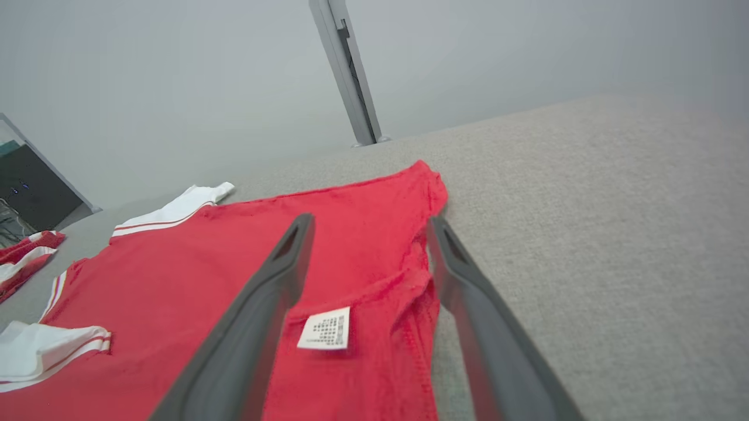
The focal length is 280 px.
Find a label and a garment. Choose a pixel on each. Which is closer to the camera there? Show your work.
Label: pixel (325, 328), depth ≈ 15.5 cm
Garment: pixel (193, 275), depth ≈ 25.6 cm
Depths: 15.5 < 25.6
Closer: label
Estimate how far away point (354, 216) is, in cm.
25.7
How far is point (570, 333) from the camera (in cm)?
14.2
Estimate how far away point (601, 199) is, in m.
0.202
